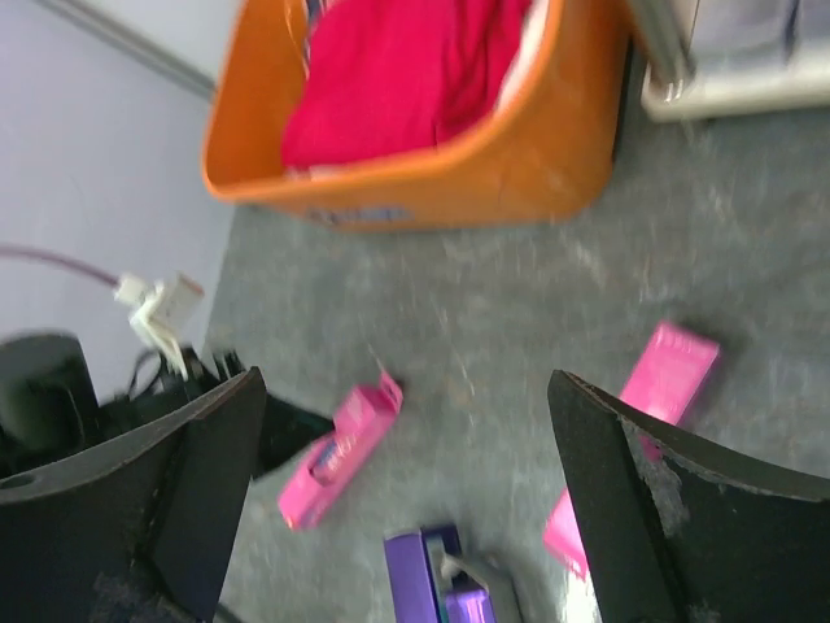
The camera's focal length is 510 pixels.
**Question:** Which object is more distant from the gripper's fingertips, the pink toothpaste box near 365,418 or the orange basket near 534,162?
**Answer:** pink toothpaste box

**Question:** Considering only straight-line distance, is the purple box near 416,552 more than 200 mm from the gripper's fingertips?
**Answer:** Yes.

